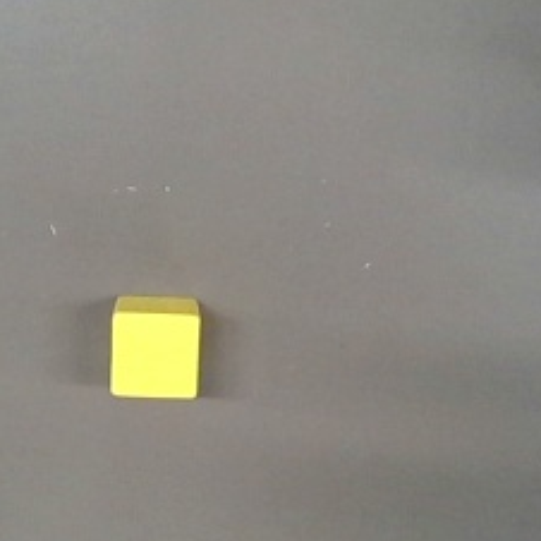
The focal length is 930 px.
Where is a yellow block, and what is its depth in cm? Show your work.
Position in the image: (156, 329)
Edge pixels: (155, 298), (155, 396)
Size in the image = 396 - 298 = 98 px
Real size: about 5.7 cm
Depth = focal length * real size / size in the image = 930 * 5.7 / 98 = 54.1 cm
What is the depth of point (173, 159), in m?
0.561
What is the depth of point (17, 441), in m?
0.591
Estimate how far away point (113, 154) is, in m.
0.561
